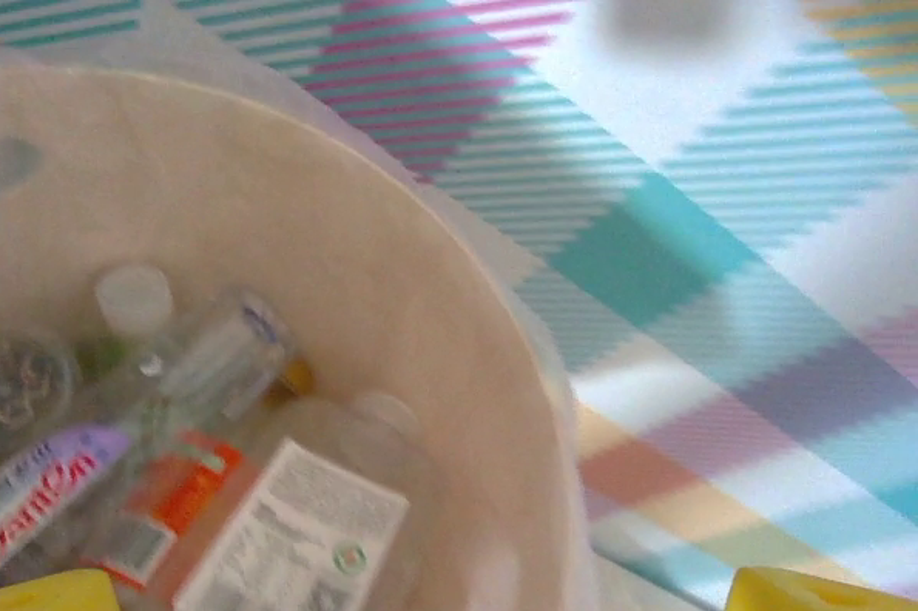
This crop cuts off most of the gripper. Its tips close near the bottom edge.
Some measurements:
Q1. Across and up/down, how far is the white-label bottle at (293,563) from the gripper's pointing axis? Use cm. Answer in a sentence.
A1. Move the gripper 4.8 cm to the left and 9.9 cm down.

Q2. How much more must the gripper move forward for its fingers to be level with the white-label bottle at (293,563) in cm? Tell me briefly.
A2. Still 11.3 cm.

